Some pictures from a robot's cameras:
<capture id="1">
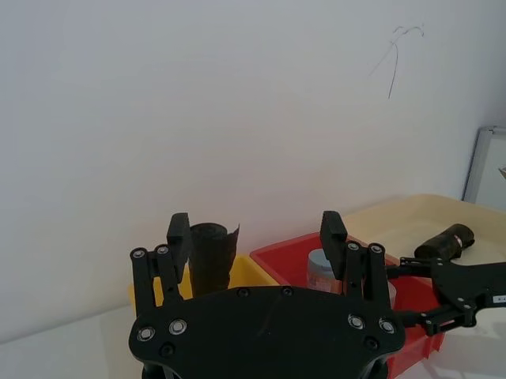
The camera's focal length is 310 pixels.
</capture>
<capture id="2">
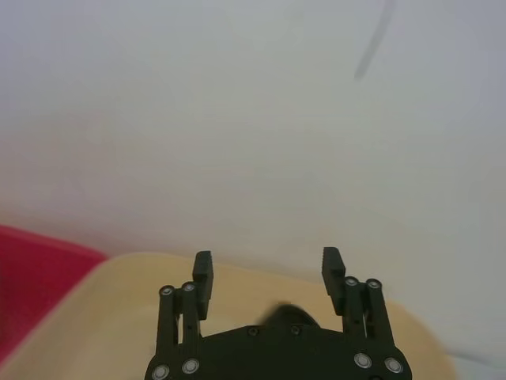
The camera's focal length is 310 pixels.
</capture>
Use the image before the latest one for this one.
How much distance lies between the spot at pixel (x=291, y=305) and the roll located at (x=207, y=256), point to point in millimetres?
Around 246 mm
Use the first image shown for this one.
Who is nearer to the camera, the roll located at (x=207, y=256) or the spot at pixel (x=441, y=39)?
The roll located at (x=207, y=256)
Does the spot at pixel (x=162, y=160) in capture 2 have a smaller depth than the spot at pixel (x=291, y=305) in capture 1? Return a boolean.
False
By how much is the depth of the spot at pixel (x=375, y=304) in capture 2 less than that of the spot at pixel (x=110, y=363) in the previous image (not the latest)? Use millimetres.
253 mm
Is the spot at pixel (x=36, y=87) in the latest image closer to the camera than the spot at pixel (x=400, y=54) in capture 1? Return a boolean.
True
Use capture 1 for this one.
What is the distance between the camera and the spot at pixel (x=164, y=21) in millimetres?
Around 414 mm
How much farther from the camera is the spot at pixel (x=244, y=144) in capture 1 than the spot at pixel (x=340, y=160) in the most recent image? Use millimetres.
173 mm
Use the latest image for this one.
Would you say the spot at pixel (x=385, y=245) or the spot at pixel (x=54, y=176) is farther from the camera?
The spot at pixel (x=54, y=176)
